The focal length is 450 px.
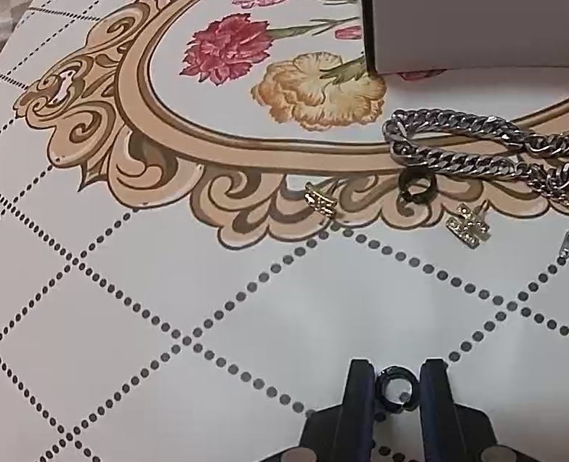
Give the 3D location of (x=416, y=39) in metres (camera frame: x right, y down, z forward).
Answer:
(0.044, -0.070, 0.146)

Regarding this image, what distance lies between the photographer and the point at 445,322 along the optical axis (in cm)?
12.3

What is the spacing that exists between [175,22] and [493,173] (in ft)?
0.558

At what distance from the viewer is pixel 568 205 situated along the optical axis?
12.7cm

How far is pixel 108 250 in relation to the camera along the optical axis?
16.0cm

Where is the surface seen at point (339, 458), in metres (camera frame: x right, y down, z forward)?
(0.009, 0.043, 0.076)

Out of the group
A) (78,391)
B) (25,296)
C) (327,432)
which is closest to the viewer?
(327,432)

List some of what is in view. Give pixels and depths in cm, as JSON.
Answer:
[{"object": "box", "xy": [535, 3], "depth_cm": 12.2}]

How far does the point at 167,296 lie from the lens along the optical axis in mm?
147

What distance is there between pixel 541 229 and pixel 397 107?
2.69 inches

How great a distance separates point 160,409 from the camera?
132 mm

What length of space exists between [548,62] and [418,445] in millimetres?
153

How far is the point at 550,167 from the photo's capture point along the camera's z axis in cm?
13.4

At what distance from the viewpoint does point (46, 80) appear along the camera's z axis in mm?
217

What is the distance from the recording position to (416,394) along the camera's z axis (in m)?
0.116

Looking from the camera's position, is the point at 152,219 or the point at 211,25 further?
the point at 211,25

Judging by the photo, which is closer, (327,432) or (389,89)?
(327,432)
